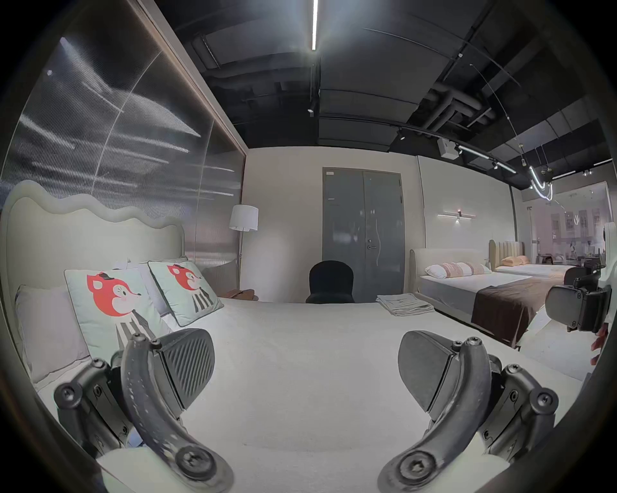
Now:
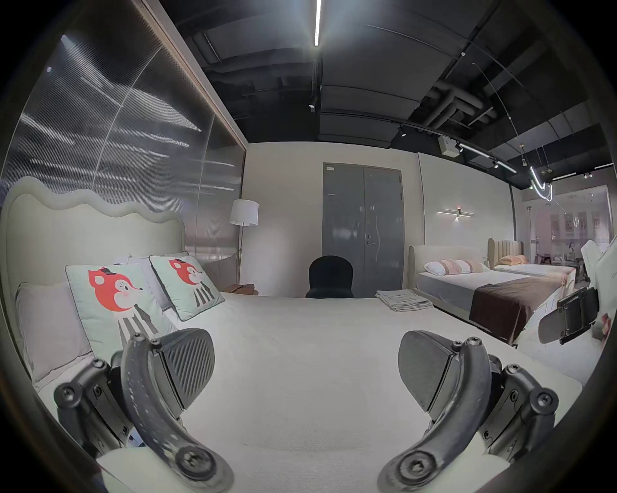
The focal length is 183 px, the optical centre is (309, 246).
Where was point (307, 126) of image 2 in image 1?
[306, 130]
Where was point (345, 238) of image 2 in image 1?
[345, 242]
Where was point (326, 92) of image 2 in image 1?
[324, 97]
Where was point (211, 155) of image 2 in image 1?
[211, 160]
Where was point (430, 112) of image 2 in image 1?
[429, 114]
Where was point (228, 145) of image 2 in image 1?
[227, 150]
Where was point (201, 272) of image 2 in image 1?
[199, 278]
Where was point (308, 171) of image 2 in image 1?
[308, 176]
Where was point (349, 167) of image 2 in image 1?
[349, 171]
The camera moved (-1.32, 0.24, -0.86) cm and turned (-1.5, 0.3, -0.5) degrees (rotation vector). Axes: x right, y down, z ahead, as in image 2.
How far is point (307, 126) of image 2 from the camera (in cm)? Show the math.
Same point in image 1: (306, 130)
Lens distortion: too large to triangulate
Depth by eye ≈ 288.4 cm
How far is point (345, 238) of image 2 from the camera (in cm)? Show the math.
Same point in image 1: (345, 242)
Lens distortion: small
Without the rotation = (345, 242) rotated by (1.5, -0.3, 0.5) degrees = (344, 238)
Disparity in x = 344 − 345 = -1 px, too small to triangulate
Depth by eye ≈ 289.5 cm
